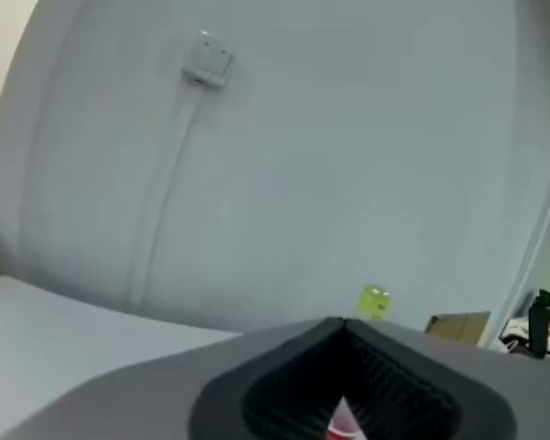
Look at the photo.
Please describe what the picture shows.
The picture shows a tilted view of a pale wall with a white switch or socket box and a conduit running down from it, with a small yellow-green object and a brown box-like object near the wall, and a dark gripper in the foreground beside something red and white.

Pixel column 502, row 73 — depth, in meters? Return JSON.
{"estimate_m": 0.693}

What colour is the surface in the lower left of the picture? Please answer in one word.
White.

please estimate depth for the point at column 339, row 419
Give it in meters. Return JSON.
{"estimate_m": 0.305}

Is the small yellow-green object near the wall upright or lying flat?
It appears to be standing upright.

